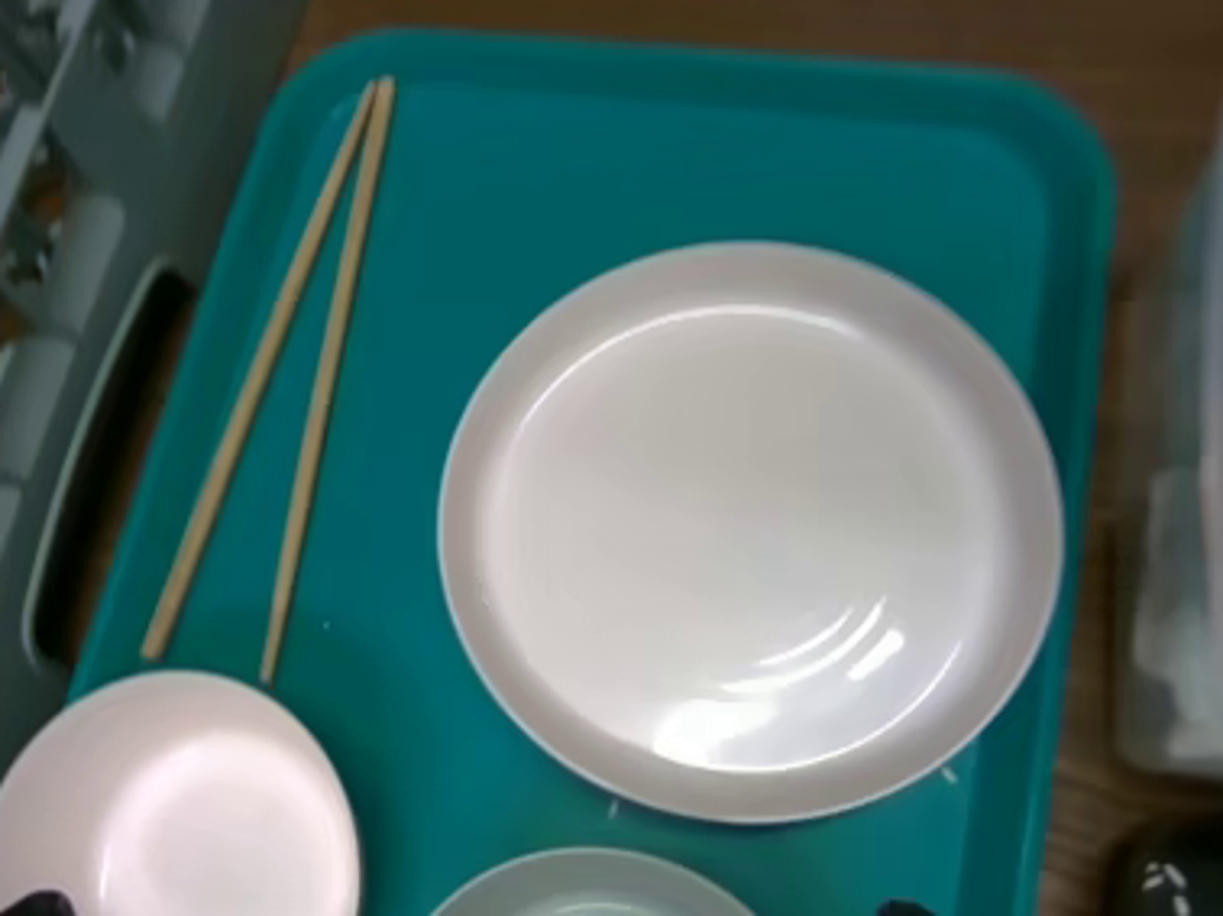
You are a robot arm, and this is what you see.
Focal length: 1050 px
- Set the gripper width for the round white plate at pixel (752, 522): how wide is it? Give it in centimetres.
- 18.4 cm
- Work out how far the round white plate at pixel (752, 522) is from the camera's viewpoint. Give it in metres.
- 0.335 m
